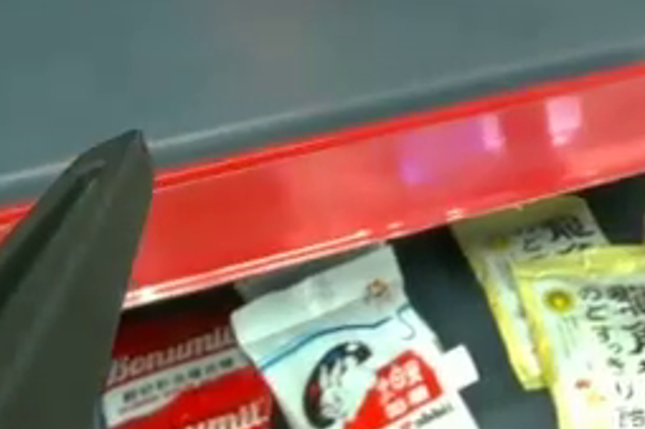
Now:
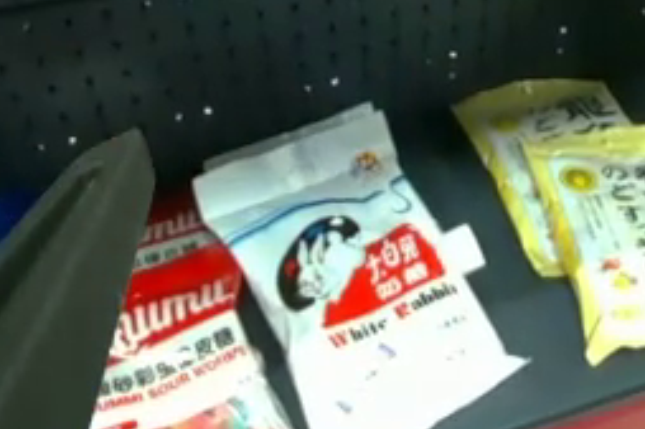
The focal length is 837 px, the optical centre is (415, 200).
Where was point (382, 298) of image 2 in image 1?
[390, 417]
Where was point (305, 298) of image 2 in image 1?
[327, 418]
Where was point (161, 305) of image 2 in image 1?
[207, 425]
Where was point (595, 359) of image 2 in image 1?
out of view
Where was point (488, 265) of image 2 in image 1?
[481, 379]
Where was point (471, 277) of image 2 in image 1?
[465, 393]
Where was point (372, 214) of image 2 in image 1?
[381, 340]
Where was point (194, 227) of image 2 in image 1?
[229, 344]
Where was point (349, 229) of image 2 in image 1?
[362, 354]
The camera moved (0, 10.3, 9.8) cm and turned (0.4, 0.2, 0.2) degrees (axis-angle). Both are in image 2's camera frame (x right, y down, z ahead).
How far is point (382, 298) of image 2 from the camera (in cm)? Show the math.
Same point in image 1: (390, 417)
Lens distortion: small
With the camera's turn undone = (390, 417) rotated by (-0.4, -0.2, -0.2) degrees = (388, 423)
Parallax in y = 423 - 298 = 125 px
Pixels from centre = 423 - 200 = 223 px
Depth = (focal length * move down - pixels from centre * move ahead) / parallax = (837 * 10.3 - 223 * 9.8) / 125 = (8621.1 - 2185.4) / 125 = 6435.7 / 125 = 51.5 cm
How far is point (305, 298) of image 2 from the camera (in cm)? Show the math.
Same point in image 1: (327, 418)
Lens distortion: small
With the camera's turn undone = (327, 418) rotated by (-0.4, -0.2, -0.2) degrees = (325, 425)
Parallax in y = 425 - 298 = 127 px
Pixels from centre = 425 - 200 = 225 px
Depth = (focal length * move down - pixels from centre * move ahead) / parallax = (837 * 10.3 - 225 * 9.8) / 127 = (8621.1 - 2205) / 127 = 6416.1 / 127 = 50.5 cm
